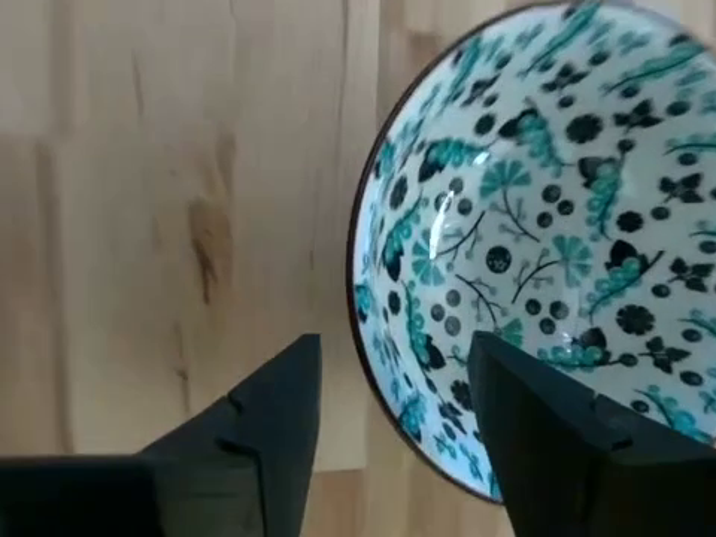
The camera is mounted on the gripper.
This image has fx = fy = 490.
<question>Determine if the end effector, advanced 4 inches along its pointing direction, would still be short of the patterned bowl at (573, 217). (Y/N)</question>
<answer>N</answer>
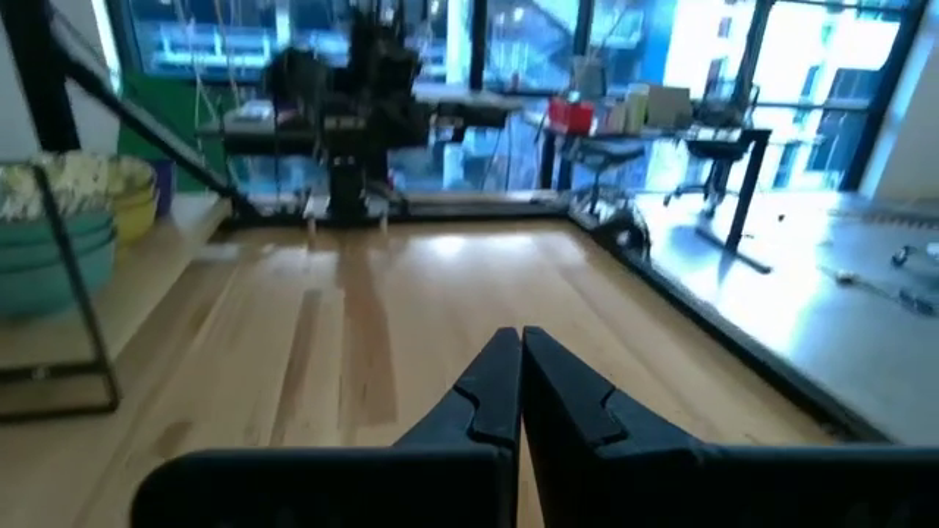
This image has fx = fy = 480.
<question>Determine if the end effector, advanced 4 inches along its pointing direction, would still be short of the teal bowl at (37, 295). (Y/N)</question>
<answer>Y</answer>
